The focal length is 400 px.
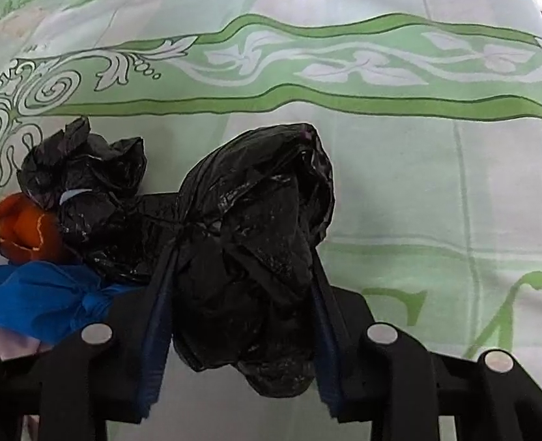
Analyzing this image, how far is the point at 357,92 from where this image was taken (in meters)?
0.232

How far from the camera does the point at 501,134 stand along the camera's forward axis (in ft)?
0.640

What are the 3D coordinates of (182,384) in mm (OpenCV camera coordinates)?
(-39, 77, 171)

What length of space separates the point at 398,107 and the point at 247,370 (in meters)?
0.174

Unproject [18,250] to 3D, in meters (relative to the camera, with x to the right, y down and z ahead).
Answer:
(-0.147, 0.023, 0.203)

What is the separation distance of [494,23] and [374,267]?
212 millimetres

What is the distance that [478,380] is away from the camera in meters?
0.071

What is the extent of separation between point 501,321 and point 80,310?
0.191m

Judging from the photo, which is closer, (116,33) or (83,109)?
(83,109)

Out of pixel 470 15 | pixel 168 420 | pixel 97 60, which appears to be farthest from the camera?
pixel 97 60

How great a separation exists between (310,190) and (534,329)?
0.125m

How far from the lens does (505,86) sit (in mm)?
207

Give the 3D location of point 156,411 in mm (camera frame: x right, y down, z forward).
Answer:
(-50, 90, 166)

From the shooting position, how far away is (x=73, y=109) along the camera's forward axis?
0.979ft

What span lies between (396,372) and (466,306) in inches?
4.28

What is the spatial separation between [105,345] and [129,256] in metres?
0.114

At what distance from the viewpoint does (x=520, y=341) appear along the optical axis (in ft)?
0.480

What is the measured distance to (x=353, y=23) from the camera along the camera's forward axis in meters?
0.267

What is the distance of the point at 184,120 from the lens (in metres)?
0.261

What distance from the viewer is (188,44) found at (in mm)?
307

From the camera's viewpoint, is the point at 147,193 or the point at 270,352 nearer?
the point at 270,352

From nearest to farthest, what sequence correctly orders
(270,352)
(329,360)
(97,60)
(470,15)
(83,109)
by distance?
(329,360)
(270,352)
(470,15)
(83,109)
(97,60)

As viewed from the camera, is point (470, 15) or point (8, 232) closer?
point (8, 232)
